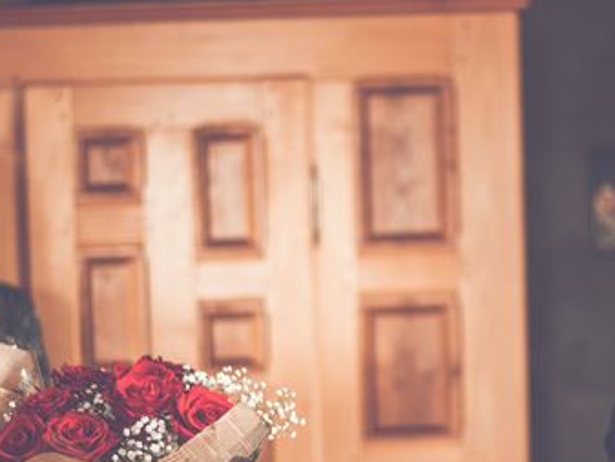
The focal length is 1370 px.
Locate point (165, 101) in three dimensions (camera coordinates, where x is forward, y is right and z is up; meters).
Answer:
(3.37, -0.35, 0.31)

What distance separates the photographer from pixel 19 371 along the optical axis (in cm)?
182

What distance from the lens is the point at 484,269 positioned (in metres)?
3.33

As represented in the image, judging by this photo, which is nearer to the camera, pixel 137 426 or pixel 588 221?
pixel 137 426

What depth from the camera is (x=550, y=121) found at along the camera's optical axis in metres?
3.84

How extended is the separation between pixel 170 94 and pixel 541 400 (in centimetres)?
135

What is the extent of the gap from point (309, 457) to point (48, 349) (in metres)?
0.69

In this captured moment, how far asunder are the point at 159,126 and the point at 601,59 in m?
1.29

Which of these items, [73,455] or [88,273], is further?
[88,273]

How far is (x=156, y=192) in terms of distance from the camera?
336cm

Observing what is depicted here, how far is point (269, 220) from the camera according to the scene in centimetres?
335

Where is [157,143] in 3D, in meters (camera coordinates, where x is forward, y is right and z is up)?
(3.36, -0.36, 0.21)

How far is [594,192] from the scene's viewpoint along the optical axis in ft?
12.5

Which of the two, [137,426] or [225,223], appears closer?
[137,426]

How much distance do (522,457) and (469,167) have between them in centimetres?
72

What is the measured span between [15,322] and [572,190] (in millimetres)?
1620

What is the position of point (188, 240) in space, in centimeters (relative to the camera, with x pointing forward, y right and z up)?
(336, -29, -2)

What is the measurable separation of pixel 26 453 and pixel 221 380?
326 mm

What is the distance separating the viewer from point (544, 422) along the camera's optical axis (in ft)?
12.5

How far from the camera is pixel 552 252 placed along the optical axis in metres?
3.83

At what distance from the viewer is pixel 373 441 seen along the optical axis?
335 centimetres
